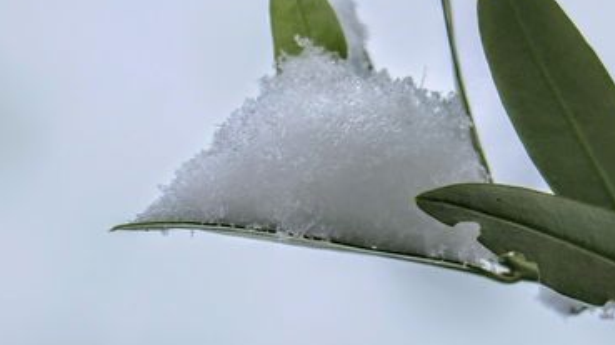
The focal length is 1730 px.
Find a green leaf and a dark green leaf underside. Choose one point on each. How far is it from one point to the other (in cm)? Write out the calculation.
Green leaf: at (334, 244), depth ≈ 18.0 cm
Dark green leaf underside: at (445, 7), depth ≈ 19.9 cm
Difference across the image ≈ 2.9 cm
Depth difference = 19.9 - 18.0 = 1.9 cm
Straight-line distance = √(difference across the image² + depth difference²) = √(2.9² + 1.9²) = 3.5 cm
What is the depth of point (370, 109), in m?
0.19
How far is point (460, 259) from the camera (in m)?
0.18
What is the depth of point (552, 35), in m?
0.19
